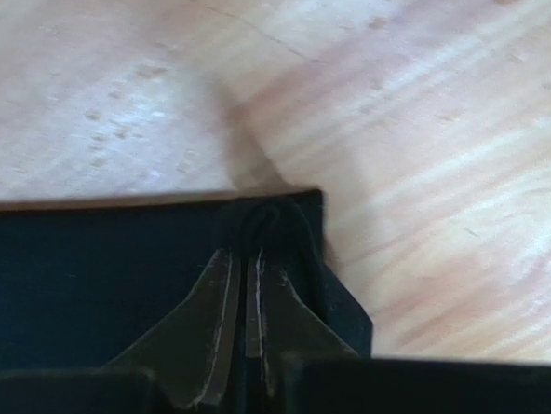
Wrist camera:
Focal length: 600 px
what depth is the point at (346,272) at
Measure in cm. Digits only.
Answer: 21.0
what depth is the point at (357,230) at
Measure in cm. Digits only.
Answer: 20.1
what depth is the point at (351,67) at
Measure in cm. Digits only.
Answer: 17.2
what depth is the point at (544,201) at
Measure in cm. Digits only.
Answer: 20.1
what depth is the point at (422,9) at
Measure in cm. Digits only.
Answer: 16.6
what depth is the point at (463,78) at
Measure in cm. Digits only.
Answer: 17.7
